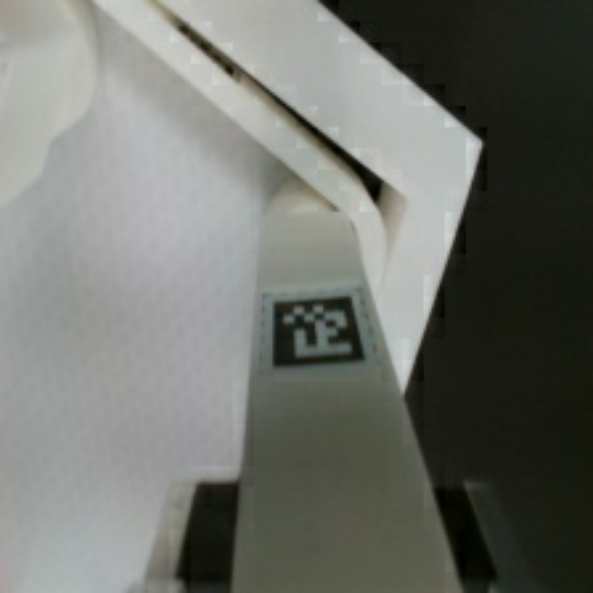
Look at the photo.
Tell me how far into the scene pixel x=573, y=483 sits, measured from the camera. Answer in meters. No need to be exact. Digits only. 0.21
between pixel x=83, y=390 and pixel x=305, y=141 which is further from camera pixel x=83, y=390
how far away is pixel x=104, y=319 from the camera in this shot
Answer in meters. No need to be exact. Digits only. 0.18
